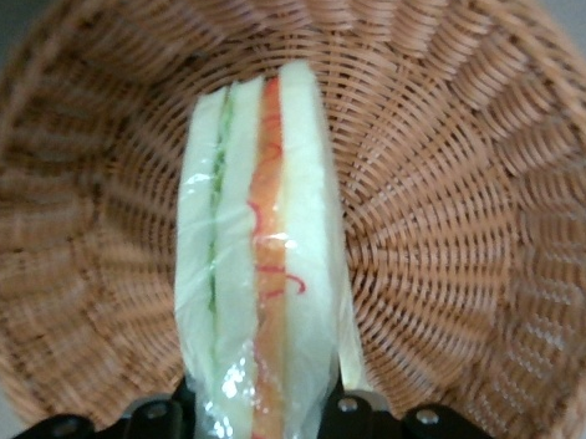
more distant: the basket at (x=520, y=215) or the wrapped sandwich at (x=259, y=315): The basket.
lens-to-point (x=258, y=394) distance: 13.0cm.
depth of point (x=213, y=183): 15.0cm.
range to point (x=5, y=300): 23.2cm.
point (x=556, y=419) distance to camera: 21.1cm.
